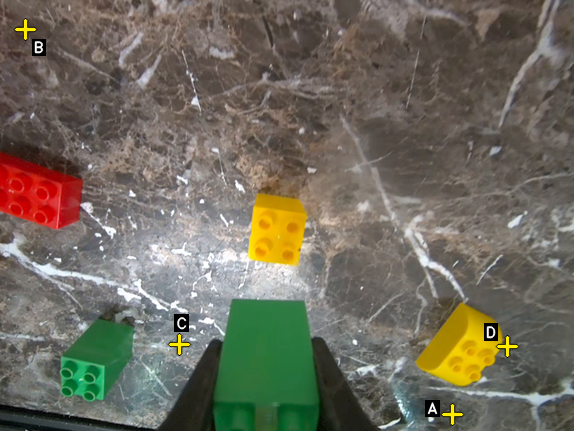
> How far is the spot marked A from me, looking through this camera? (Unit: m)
Around 0.244 m.
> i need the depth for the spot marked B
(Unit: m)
Around 0.138 m.
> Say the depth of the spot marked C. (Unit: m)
Around 0.206 m.
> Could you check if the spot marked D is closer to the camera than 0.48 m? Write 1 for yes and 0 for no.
1
